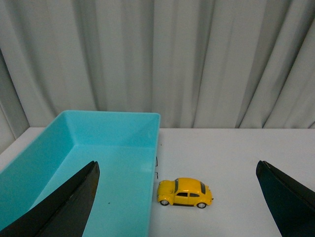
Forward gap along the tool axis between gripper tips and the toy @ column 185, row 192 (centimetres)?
Around 16.9 cm
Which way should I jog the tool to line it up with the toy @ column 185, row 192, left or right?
Right
